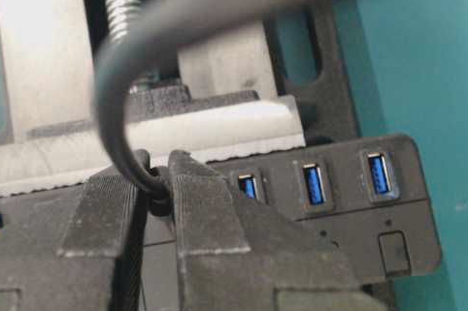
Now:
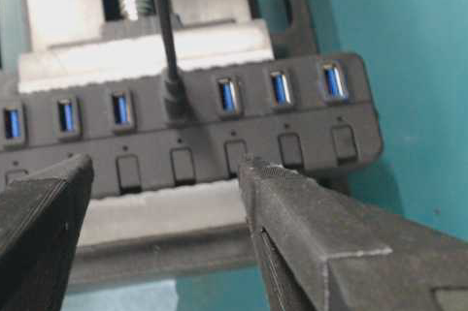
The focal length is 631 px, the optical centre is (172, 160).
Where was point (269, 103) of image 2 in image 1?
[301, 204]
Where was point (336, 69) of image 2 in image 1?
[383, 159]
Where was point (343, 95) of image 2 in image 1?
[392, 193]
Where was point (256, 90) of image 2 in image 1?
[285, 188]
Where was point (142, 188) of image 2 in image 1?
out of view
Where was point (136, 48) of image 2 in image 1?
[136, 136]
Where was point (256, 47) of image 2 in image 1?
[284, 131]
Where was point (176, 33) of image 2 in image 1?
[184, 112]
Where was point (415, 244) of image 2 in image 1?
on the gripper
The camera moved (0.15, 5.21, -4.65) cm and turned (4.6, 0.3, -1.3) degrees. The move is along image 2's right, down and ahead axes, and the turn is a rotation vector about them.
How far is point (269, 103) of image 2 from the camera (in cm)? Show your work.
Match in image 1: (301, 204)
Lens distortion: small
Without the rotation = (301, 204) rotated by (-4.6, -0.3, 1.3) degrees = (297, 258)
Shift in y = 258 - 103 = 155 px
Pixels from centre = 258 - 160 = 98 px
Depth = (focal length * move down - pixels from centre * move ahead) / shift = (631 * 5.21 - 98 * (-4.65)) / 155 = (3287.51 - (-455.7)) / 155 = 3743.21 / 155 = 24.1 cm
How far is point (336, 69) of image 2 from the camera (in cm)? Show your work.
Match in image 1: (383, 159)
Lens distortion: small
Without the rotation = (383, 159) rotated by (-4.6, -0.3, 1.3) degrees = (379, 214)
Shift in y = 214 - 69 = 145 px
Pixels from centre = 214 - 160 = 54 px
Depth = (focal length * move down - pixels from centre * move ahead) / shift = (631 * 5.21 - 54 * (-4.65)) / 145 = (3287.51 - (-251.1)) / 145 = 3538.61 / 145 = 24.4 cm
